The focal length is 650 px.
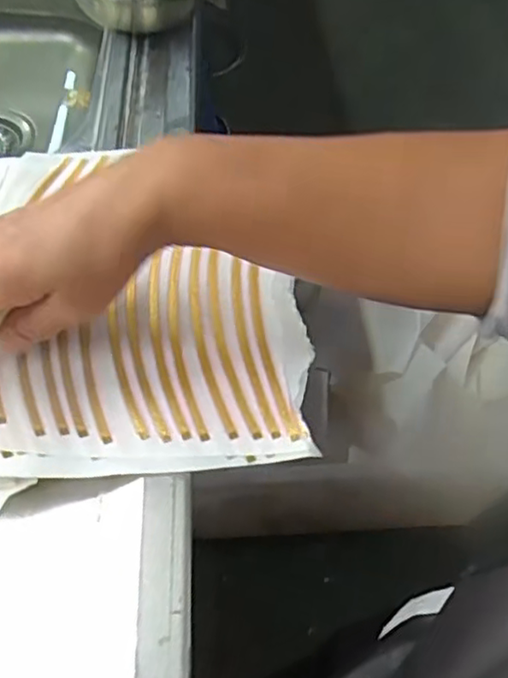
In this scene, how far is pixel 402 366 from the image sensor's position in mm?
854

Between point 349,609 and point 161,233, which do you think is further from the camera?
point 349,609

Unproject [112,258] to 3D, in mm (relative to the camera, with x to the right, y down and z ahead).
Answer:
(-63, -35, 288)

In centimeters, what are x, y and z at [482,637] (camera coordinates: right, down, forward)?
(7.9, 10.3, 22.5)

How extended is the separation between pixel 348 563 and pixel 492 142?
2.661ft

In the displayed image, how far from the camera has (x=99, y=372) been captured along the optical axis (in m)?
0.353

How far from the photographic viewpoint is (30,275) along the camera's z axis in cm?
28.8

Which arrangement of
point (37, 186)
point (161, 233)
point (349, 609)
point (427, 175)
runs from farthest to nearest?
point (349, 609)
point (37, 186)
point (427, 175)
point (161, 233)

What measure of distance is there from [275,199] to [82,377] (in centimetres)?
14.1

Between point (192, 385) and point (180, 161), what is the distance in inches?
4.64

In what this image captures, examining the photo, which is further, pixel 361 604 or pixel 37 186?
pixel 361 604

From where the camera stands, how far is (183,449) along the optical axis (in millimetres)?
323

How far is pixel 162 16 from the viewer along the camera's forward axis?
0.602m

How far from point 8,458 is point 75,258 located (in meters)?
0.103

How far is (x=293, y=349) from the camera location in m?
0.362

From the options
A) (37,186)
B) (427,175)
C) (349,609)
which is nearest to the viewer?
(427,175)

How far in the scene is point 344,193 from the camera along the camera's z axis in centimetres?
30.4

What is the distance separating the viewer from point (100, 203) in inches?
10.99

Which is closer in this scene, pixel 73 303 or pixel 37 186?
pixel 73 303

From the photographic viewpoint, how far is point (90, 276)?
0.292m

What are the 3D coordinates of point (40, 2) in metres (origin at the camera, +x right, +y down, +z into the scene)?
(-0.255, -0.400, 0.783)

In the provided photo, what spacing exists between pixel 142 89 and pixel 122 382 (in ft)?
1.058

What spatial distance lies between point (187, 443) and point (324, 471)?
48.8 centimetres
